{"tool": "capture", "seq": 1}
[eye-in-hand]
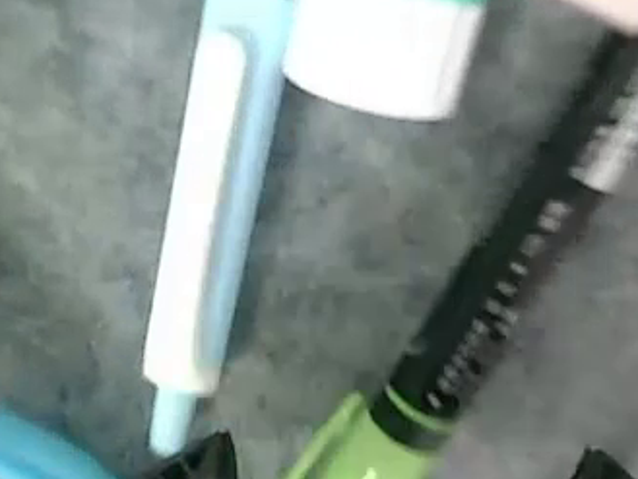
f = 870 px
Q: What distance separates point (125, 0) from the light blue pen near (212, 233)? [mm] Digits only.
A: 29
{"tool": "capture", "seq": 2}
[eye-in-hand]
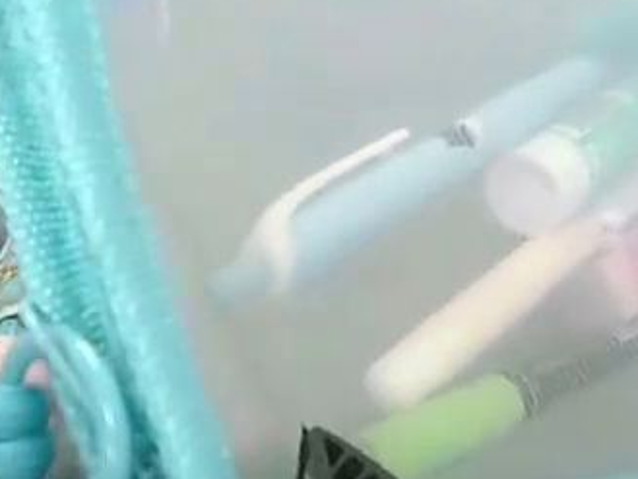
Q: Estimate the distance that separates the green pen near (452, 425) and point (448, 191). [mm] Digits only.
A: 61
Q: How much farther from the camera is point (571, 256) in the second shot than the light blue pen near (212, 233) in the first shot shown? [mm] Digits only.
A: 123
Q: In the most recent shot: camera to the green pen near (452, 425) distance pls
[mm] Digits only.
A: 204
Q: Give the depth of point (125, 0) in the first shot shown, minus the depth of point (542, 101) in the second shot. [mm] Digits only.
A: -138
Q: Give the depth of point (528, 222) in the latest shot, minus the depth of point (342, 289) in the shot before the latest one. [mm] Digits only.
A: 112
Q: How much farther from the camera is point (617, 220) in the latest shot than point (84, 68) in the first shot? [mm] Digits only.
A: 130
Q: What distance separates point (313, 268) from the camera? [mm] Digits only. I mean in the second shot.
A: 207
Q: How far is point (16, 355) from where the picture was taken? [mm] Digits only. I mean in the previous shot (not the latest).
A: 125
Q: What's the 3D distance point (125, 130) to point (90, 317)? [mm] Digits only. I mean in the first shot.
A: 27
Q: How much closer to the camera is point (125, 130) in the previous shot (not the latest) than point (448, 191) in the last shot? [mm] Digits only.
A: 114
